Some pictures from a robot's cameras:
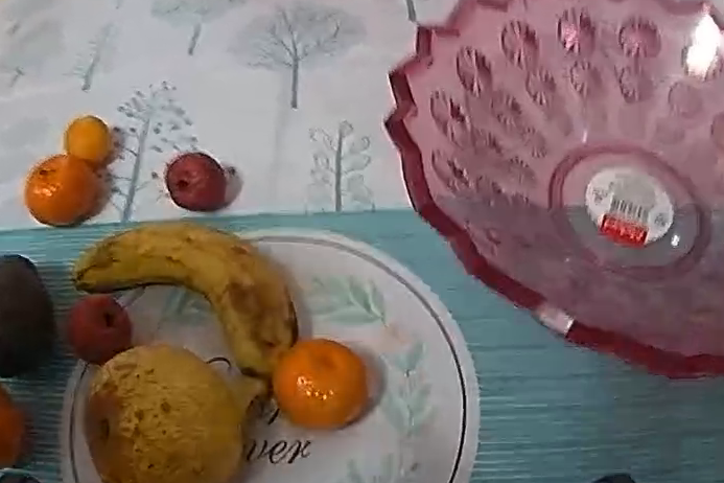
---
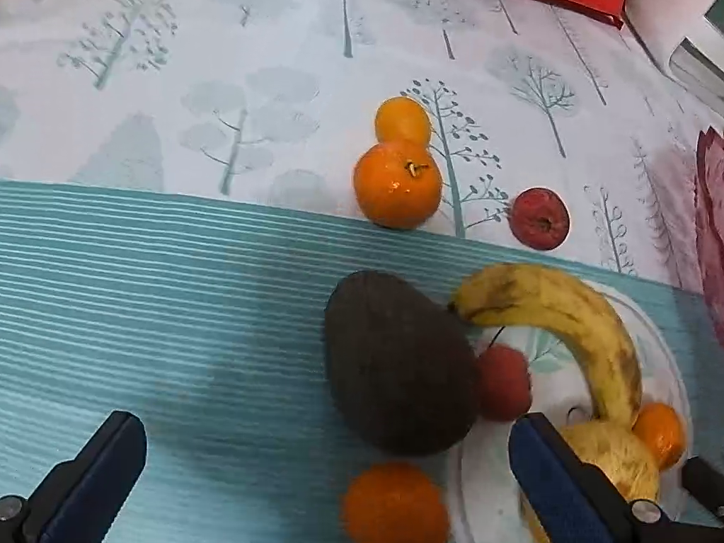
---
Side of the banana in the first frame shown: left.
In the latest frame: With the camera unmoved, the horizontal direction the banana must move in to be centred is left.
